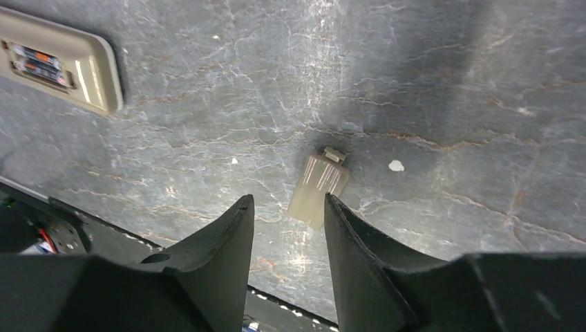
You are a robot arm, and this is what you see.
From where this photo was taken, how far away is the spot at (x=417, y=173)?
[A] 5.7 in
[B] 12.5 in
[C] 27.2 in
[A]
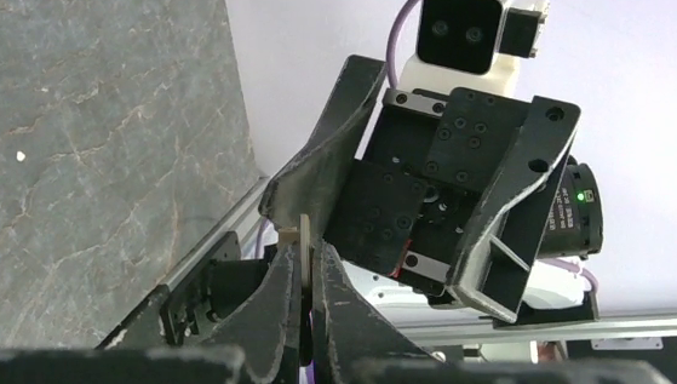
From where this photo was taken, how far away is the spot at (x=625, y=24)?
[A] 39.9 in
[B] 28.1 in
[B]
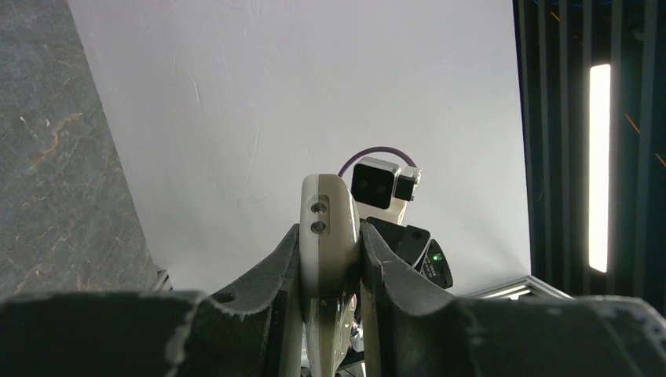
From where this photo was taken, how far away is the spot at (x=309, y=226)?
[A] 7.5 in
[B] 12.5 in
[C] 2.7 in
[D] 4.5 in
[D]
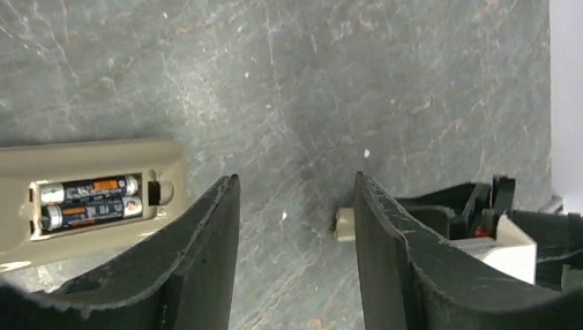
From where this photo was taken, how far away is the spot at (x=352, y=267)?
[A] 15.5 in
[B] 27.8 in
[A]
